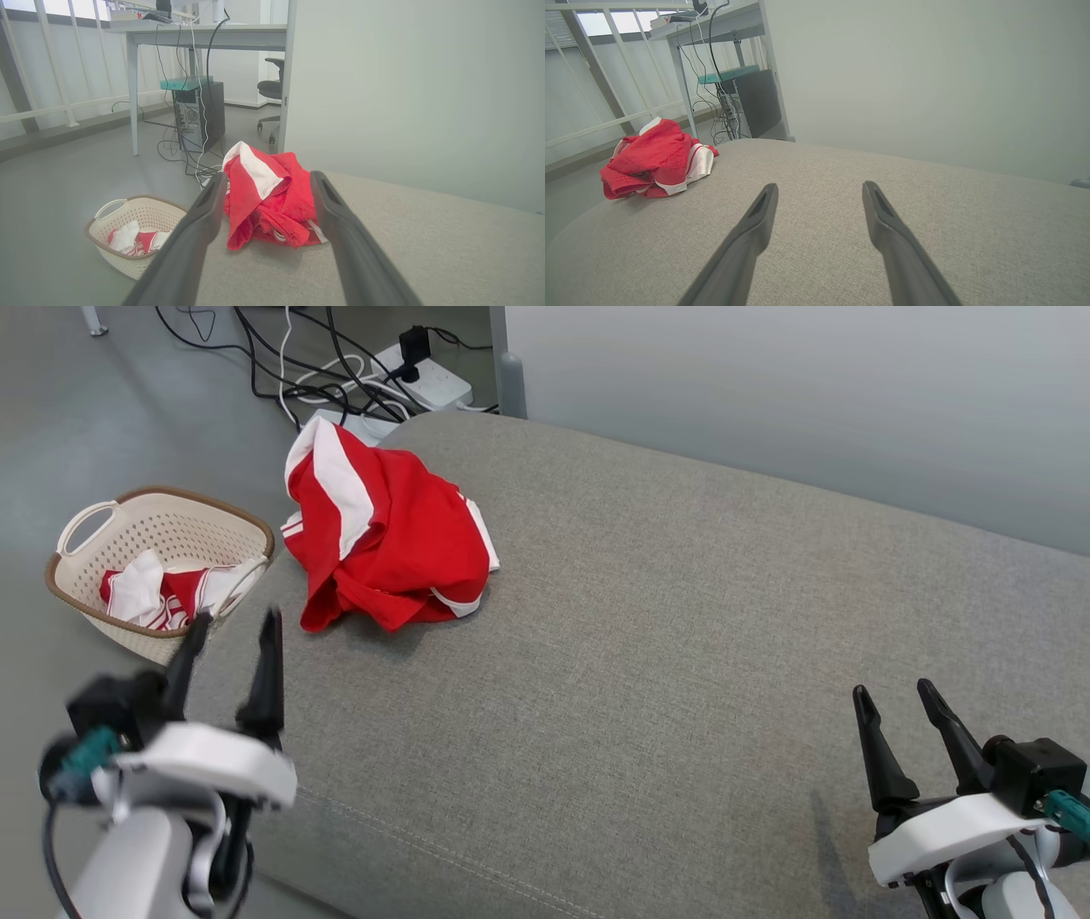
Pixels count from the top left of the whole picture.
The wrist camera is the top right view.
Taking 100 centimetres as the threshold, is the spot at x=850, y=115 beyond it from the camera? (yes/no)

No

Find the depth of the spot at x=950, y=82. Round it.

About 55 centimetres

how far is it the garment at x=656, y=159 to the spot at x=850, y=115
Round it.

About 60 centimetres

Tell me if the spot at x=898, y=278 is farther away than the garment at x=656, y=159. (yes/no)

No

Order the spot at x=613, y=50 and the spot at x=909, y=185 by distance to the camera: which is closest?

The spot at x=909, y=185

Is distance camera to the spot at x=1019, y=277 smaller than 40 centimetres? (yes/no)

Yes

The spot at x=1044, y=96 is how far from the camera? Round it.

About 45 centimetres

